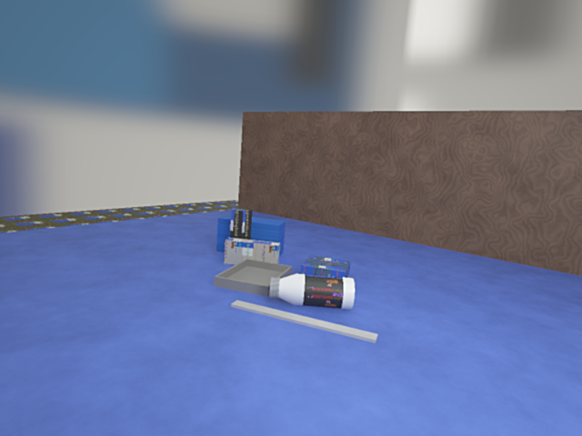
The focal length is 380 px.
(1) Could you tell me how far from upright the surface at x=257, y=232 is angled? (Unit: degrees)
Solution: 0
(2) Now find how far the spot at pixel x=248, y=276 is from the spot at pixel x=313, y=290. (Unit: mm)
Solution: 160
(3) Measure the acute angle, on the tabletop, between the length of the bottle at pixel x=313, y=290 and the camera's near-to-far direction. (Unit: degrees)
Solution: 90
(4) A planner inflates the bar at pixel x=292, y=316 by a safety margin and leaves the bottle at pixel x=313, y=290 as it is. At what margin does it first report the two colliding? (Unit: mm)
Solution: 19
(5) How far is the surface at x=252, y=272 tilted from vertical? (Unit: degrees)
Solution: 89
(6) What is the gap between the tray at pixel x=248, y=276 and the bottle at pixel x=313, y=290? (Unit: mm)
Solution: 7
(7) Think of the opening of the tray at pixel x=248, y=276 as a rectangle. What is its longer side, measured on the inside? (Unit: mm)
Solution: 114
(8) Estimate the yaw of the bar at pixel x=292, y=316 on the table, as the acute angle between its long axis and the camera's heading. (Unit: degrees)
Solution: 68
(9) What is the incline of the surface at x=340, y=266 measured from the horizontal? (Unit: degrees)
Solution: 1
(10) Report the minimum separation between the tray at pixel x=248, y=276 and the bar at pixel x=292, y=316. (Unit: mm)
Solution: 42
